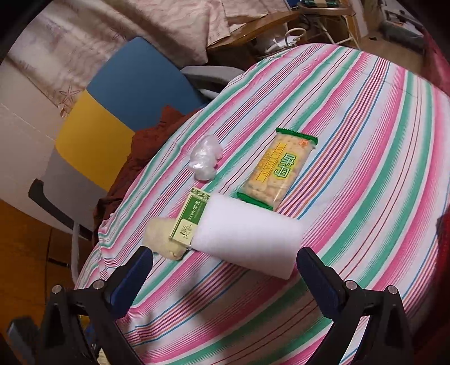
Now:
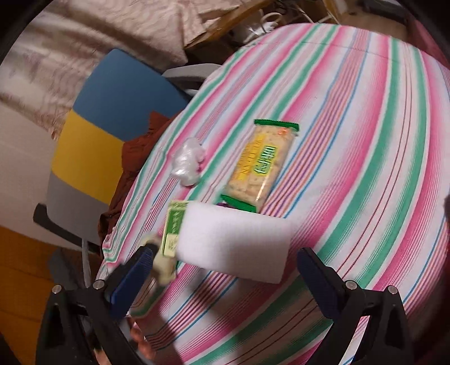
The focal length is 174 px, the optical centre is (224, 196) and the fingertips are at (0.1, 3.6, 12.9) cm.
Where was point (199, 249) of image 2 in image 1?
[215, 238]
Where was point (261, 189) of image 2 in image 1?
[279, 191]
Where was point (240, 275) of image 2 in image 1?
[252, 267]
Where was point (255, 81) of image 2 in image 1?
[278, 92]
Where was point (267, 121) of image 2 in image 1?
[289, 131]
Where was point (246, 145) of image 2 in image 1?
[267, 150]
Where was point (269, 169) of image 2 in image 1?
[288, 174]
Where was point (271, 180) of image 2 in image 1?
[289, 184]
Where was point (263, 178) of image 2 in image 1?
[282, 182]
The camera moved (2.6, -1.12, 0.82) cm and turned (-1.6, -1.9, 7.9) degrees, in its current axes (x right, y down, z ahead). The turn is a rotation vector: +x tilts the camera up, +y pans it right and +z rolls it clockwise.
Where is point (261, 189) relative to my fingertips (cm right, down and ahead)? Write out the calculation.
In image 1: (279, 191)
Lens distortion: small
Without the rotation = (279, 191) rotated by (1.6, 1.9, -7.9) degrees = (284, 178)
Parallax in x = 284 - 261 = 23 px
Pixels from centre = 284 - 224 = 60 px
Depth = (focal length * move right - pixels from centre * move ahead) / parallax = (174 * 2.6 - 60 * 0.82) / 23 = (452.4 - 49.2) / 23 = 403.2 / 23 = 17.5 cm
Right of the camera = (x - centre x) * depth / focal length = (261 - 224) * 17.5 / 174 = 3.7 cm
Down from the camera = (y - centre y) * depth / focal length = (189 - 196) * 17.5 / 174 = -0.7 cm
Offset = (right, down, depth) - fingertips = (3.7, -0.7, 17.5) - (0.1, 3.6, 12.9) = (3.6, -4.3, 4.6) cm
Would closing now pinch that exact spot? no
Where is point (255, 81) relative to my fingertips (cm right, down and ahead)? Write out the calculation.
In image 1: (278, 92)
Lens distortion: too large to triangulate
Depth: about 24.3 cm
Right of the camera: about 5.3 cm
Down from the camera: about -19.5 cm
Offset = (right, down, depth) - fingertips = (5.3, -19.5, 24.3) - (0.1, 3.6, 12.9) = (5.2, -23.1, 11.4) cm
Would closing now pinch that exact spot? no
